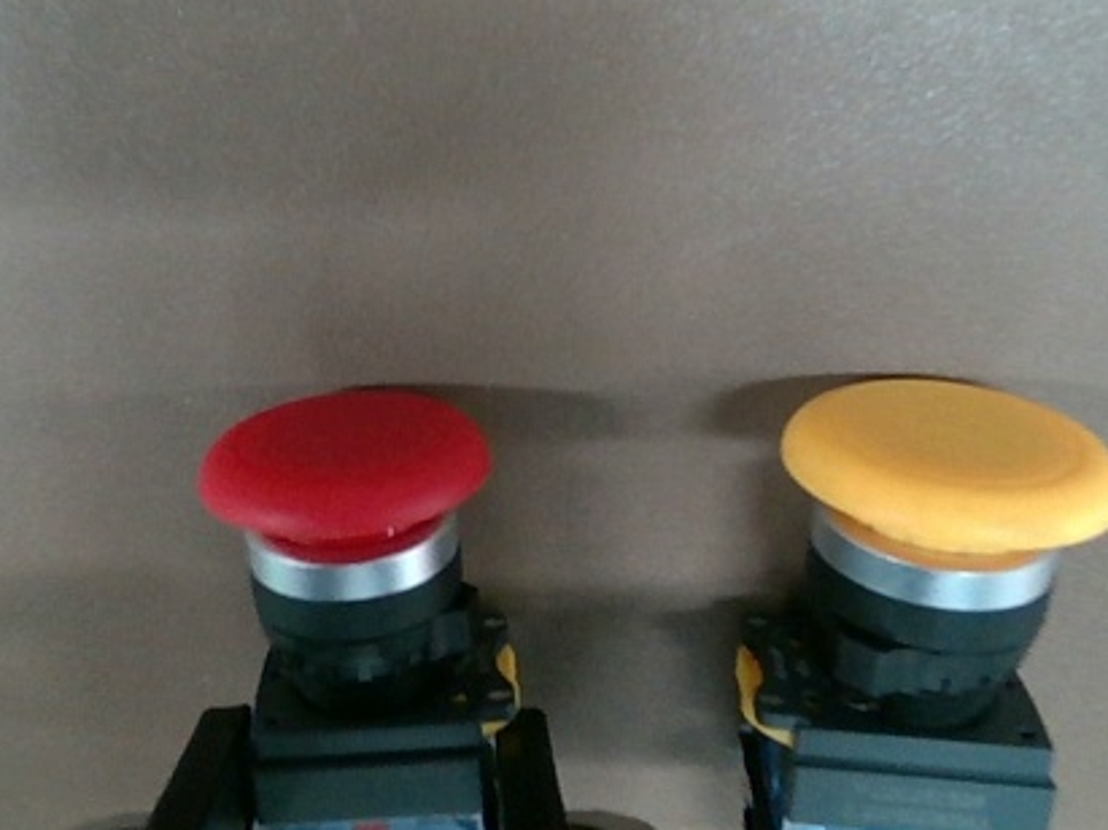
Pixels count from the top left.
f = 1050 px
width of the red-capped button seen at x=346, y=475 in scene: 1.5 inches
